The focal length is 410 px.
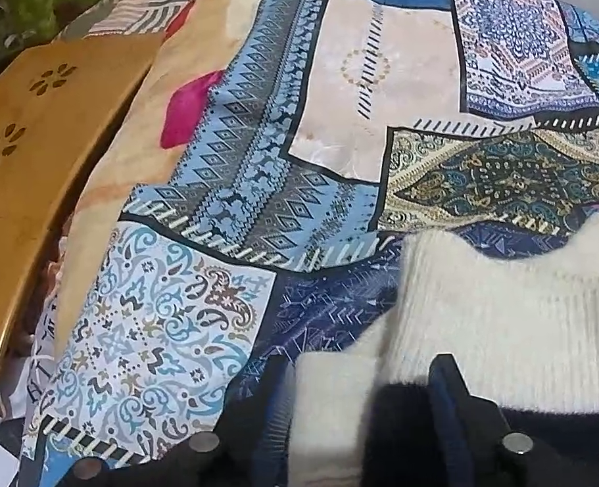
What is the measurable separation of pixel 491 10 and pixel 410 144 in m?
0.272

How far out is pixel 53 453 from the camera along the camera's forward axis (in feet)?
0.595

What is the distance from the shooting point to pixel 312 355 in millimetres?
182

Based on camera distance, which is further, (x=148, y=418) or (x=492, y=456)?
(x=148, y=418)

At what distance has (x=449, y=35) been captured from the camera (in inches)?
16.84

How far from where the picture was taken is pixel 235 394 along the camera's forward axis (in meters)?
0.206

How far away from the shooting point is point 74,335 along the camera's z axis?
0.719 ft

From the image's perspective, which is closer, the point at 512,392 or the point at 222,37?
the point at 512,392

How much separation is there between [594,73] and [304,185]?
41.3 cm

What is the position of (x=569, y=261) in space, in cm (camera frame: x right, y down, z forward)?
(14.5, 0.9, 18.4)

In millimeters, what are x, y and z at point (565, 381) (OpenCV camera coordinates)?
(110, 58, 135)

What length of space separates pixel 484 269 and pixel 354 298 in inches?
3.16

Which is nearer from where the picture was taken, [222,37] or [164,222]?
[164,222]

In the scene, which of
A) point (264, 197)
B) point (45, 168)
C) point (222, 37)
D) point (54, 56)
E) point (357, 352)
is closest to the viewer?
point (357, 352)

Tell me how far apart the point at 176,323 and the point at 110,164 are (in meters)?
0.208

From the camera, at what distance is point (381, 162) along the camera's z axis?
14.75 inches

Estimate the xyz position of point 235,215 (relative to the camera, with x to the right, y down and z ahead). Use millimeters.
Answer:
(-47, -20, 294)

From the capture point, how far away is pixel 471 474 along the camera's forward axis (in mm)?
67

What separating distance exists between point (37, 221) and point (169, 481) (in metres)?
0.383

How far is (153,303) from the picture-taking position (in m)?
0.232

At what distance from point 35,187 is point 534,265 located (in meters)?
0.463

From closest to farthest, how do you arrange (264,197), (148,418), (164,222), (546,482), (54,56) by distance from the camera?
(546,482)
(148,418)
(164,222)
(264,197)
(54,56)

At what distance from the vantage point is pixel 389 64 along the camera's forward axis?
1.365ft
